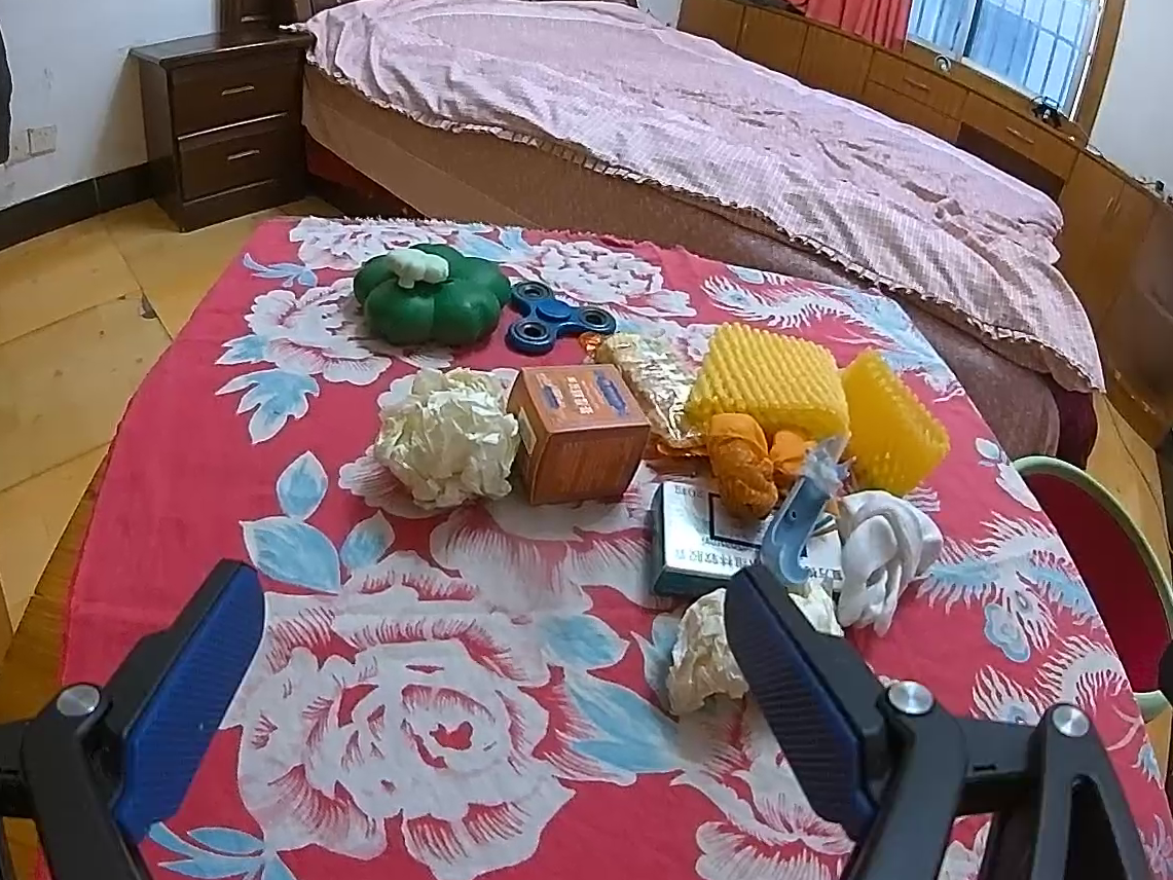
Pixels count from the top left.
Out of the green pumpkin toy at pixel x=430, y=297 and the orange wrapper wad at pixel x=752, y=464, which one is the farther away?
My answer is the green pumpkin toy.
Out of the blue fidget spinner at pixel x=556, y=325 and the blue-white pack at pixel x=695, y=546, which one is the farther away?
My answer is the blue fidget spinner.
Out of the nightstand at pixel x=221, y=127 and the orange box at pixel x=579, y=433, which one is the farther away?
My answer is the nightstand.
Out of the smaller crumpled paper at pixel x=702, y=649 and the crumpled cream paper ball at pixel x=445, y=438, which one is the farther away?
My answer is the crumpled cream paper ball.
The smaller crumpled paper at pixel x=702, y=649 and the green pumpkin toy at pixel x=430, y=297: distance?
Best guess: 23.9cm.
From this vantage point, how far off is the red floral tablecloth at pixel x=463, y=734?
19.7cm or so.
